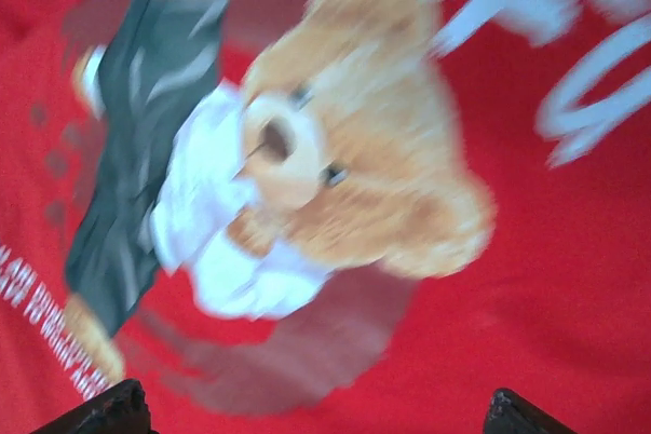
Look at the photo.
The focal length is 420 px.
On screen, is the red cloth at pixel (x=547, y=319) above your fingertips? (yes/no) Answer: Yes.
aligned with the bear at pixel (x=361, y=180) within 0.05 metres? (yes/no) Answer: Yes.
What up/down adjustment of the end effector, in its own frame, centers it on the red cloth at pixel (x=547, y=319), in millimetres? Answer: 26 millimetres down.
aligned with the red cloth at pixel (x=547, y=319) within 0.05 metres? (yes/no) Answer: No.
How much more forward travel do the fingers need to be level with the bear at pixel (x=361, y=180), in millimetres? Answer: ~115 millimetres.
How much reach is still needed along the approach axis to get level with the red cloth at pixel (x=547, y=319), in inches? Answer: ~2.7 inches.
